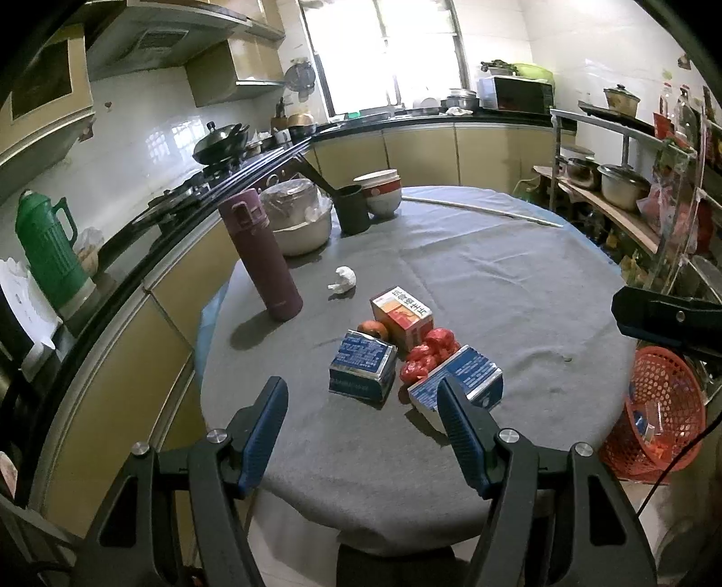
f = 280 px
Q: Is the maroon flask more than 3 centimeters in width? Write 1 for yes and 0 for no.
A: 1
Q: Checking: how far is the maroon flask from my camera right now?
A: 39 centimeters
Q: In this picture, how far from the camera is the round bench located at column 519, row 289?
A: 40 centimeters
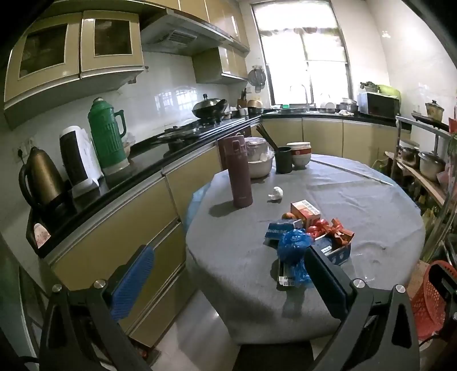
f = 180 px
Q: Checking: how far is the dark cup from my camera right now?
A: 72 centimeters
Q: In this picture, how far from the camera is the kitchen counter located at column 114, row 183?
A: 50 centimeters
